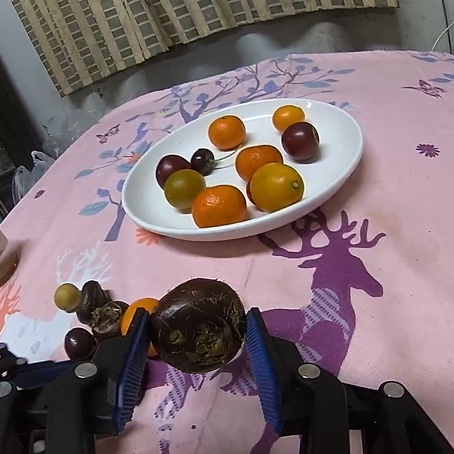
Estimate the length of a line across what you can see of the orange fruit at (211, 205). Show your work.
Actual size ≈ 4.1 cm
Endpoints: (191, 209), (245, 201)
Apparent size = √((245 - 191)² + (209 - 201)²) = 55 px
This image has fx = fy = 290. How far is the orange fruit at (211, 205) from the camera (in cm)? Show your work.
Depth = focal length · actual size / apparent size = 290 · 4.1 / 55 = 21.6 cm
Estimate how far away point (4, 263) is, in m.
0.343
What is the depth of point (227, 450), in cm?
12.9
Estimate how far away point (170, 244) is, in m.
0.263
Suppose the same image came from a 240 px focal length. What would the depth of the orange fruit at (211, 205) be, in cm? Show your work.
Depth = focal length · actual size / apparent size = 240 · 4.1 / 55 = 17.9 cm
